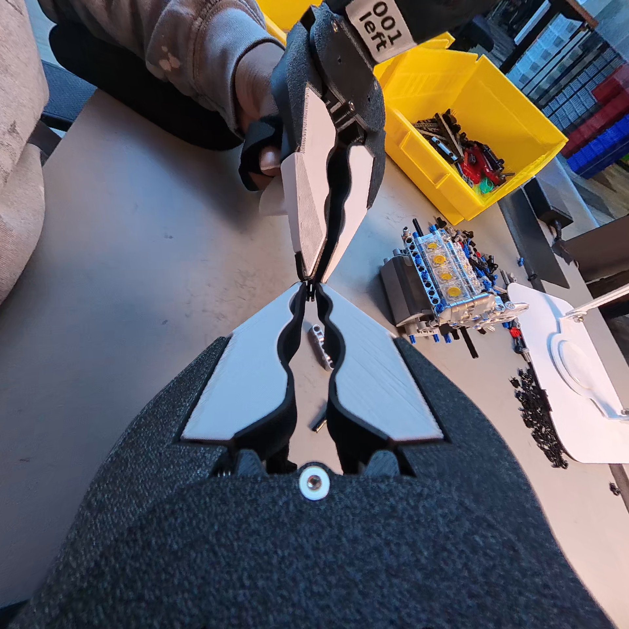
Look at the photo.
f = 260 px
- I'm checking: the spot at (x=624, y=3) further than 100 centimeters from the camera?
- Yes
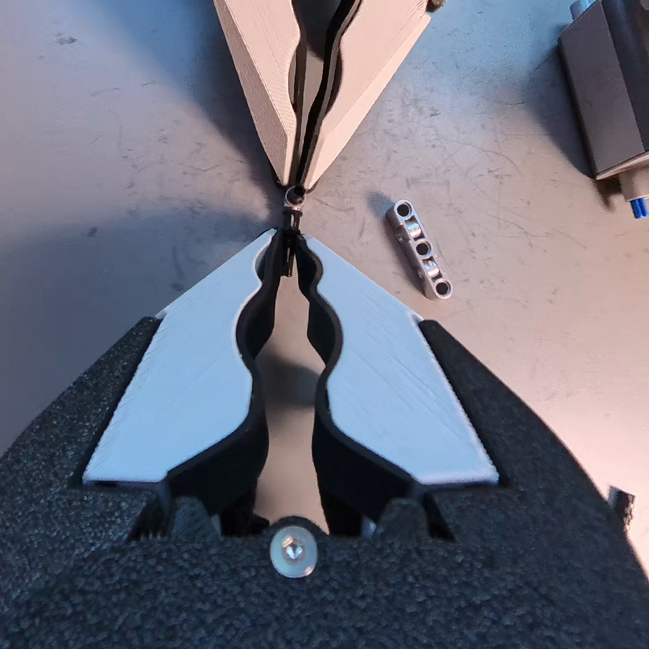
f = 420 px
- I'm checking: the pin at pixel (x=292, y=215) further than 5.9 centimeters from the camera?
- Yes
